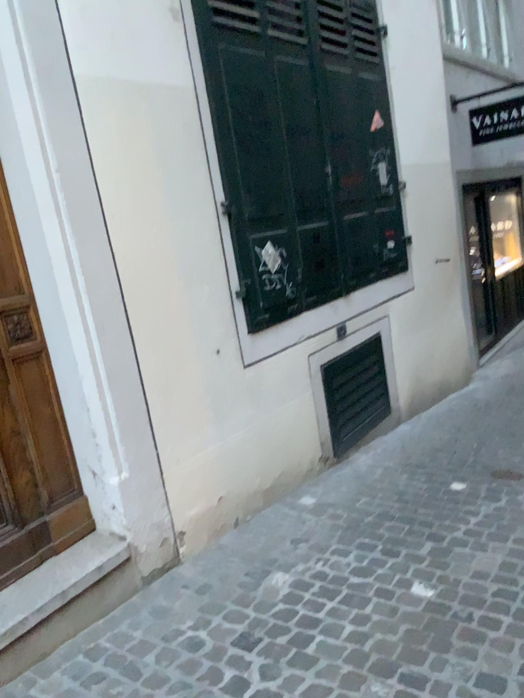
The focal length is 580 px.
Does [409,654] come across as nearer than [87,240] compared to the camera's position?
Yes

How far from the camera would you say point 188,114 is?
9.02 feet

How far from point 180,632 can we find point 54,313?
4.34ft

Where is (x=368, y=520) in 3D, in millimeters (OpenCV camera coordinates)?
(548, 914, 2936)

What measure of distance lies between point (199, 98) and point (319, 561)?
7.37 ft

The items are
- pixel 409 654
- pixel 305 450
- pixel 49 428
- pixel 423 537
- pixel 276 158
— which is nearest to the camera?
pixel 409 654

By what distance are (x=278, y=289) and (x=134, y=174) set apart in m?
1.13

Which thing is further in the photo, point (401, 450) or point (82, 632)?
point (401, 450)

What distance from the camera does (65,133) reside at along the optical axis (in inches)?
86.3

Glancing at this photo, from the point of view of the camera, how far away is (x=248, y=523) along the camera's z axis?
3.01 meters

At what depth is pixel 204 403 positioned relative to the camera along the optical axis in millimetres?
2801

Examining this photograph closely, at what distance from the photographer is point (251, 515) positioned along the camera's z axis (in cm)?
308

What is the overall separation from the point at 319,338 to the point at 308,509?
1072 millimetres

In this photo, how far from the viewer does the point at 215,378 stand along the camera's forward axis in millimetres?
2871

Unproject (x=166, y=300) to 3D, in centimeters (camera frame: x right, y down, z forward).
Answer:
(-42, -19, 260)

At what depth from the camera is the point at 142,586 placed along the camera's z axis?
2453mm

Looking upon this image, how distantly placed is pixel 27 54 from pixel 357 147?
2518 millimetres

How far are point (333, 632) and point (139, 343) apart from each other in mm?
1359

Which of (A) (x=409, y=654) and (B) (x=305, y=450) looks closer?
(A) (x=409, y=654)

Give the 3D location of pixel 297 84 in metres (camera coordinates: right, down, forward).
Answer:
(0.22, -1.54, 3.46)

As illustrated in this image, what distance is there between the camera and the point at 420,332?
491 centimetres

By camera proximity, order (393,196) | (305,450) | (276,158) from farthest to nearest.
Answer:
(393,196)
(305,450)
(276,158)

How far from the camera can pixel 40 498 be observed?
235 centimetres
